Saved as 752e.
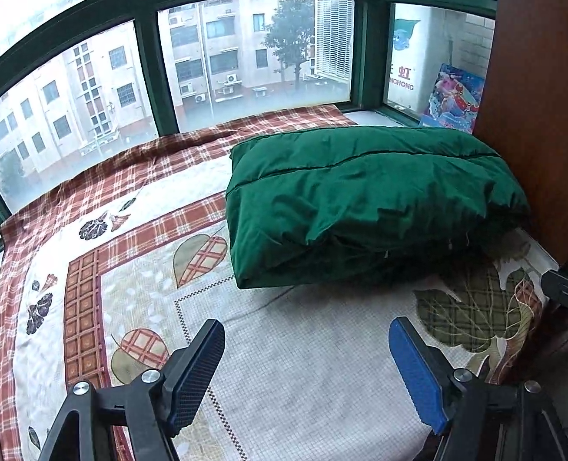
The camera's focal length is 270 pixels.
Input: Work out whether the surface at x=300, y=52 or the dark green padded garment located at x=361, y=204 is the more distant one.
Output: the surface at x=300, y=52
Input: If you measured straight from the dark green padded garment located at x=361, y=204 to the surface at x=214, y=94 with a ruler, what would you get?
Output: ~58 centimetres
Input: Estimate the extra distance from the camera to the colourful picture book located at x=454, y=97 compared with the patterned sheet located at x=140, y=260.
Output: ~12 centimetres
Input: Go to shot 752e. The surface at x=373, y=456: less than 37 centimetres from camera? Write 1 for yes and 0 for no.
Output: 1
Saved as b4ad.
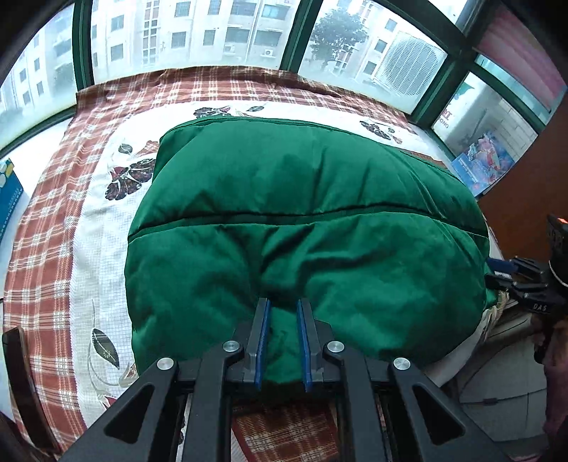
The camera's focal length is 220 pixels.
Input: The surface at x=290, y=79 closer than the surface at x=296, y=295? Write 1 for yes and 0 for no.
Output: 0
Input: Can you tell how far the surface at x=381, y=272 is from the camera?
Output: ~13 centimetres
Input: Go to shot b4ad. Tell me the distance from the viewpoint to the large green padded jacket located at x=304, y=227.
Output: ~14 centimetres
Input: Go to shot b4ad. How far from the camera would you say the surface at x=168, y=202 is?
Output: ~12 centimetres
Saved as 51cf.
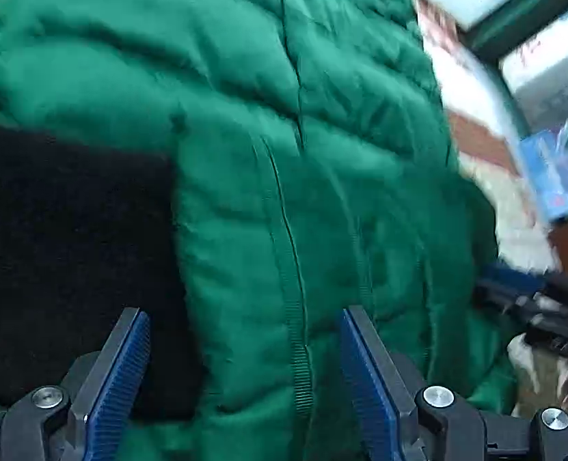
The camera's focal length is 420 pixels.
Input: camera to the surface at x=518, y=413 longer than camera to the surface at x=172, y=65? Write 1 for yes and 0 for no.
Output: 1
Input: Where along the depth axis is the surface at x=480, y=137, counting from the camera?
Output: ~57 centimetres
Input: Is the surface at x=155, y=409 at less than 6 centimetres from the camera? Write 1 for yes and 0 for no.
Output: 0
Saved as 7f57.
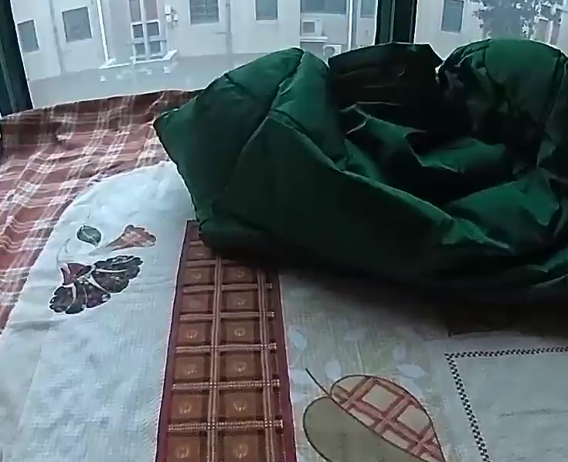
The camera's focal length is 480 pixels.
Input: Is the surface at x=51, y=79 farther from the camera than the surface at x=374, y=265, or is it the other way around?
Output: the surface at x=51, y=79
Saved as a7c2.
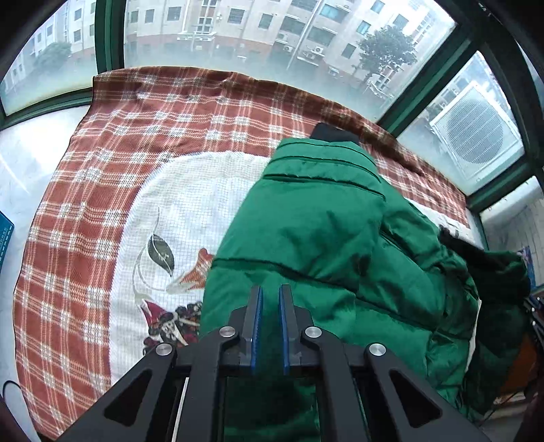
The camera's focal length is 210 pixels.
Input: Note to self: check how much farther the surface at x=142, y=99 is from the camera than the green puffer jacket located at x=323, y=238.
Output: ~7 centimetres
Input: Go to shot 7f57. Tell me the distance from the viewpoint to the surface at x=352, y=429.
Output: ~28 centimetres
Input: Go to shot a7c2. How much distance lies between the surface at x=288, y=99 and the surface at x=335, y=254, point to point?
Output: ~31 centimetres
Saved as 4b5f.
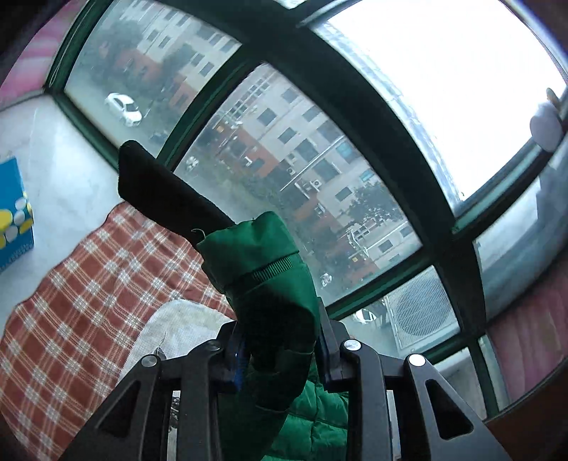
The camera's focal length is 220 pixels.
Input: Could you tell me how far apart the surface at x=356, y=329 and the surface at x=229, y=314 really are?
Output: ~46 centimetres
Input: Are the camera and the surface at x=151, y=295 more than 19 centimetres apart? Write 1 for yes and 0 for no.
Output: 1
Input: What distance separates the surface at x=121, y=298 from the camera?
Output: ~25 centimetres
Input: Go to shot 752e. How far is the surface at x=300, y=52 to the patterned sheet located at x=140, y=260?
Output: ~68 centimetres
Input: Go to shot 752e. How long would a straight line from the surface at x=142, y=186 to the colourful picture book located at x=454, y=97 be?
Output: ~76 centimetres
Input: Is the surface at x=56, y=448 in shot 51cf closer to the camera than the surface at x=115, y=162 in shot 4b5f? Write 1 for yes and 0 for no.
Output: 1
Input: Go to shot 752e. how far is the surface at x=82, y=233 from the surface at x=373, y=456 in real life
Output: ~62 centimetres
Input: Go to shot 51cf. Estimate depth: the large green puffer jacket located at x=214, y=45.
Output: ~22 centimetres
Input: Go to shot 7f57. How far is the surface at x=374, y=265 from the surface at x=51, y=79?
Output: ~63 centimetres
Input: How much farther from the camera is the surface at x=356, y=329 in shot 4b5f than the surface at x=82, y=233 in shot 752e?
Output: 21 centimetres
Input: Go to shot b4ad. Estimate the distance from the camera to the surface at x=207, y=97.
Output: ~39 centimetres
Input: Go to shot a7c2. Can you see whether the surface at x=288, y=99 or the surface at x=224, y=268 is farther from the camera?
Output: the surface at x=288, y=99
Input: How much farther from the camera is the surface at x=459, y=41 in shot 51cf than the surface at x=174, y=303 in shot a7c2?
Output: 58 centimetres
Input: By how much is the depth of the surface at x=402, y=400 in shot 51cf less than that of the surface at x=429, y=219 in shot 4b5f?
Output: 32 centimetres
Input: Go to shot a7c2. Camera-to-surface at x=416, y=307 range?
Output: ~20 centimetres
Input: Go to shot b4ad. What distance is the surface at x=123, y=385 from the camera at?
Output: ~13 centimetres
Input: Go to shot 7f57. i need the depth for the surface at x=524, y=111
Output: ~38 centimetres
